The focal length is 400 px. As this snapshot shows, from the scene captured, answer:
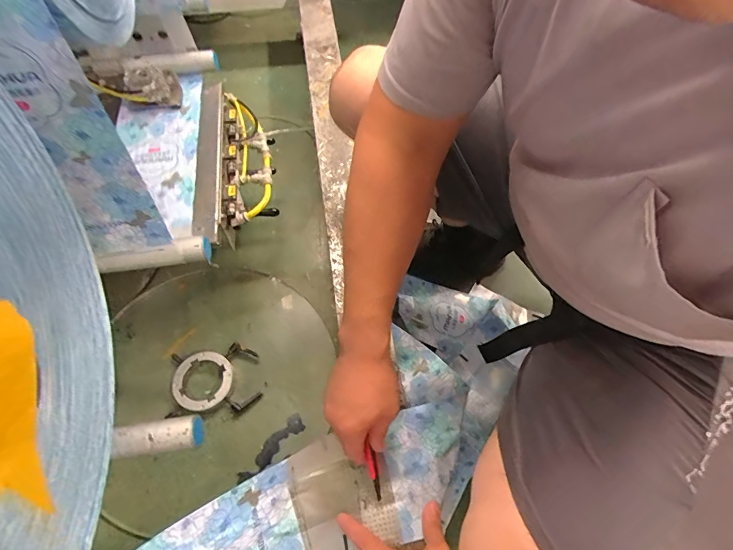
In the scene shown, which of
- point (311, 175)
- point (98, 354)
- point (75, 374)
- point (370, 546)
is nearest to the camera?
point (75, 374)

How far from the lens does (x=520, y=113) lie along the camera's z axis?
309 mm

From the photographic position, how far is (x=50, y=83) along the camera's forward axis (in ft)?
1.26

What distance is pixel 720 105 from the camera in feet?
0.55

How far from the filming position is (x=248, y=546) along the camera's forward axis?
1.507ft

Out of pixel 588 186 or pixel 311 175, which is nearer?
pixel 588 186

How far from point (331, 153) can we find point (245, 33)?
760 mm

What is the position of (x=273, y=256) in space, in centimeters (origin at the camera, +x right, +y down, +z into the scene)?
(-20.7, -4.1, 87.5)

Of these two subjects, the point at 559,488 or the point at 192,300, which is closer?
the point at 559,488

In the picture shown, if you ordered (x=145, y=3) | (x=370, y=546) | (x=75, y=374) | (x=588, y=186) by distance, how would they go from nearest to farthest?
(x=588, y=186), (x=75, y=374), (x=370, y=546), (x=145, y=3)

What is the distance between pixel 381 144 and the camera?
391mm

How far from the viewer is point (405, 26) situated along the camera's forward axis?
1.116 ft

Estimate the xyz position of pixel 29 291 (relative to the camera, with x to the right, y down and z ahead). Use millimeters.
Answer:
(-253, 12, 297)

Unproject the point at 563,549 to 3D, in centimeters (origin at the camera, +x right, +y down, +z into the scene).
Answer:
(18.4, 25.5, 36.9)

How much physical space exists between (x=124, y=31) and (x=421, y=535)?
0.73 meters

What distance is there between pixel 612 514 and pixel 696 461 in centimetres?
9.0

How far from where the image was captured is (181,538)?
40.4 cm

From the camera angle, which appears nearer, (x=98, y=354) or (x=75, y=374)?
(x=75, y=374)

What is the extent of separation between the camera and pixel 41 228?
318mm

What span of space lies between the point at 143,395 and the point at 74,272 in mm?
450

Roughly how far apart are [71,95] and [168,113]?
40.7cm

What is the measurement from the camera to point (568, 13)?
8.62 inches

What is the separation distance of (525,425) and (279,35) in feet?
4.45
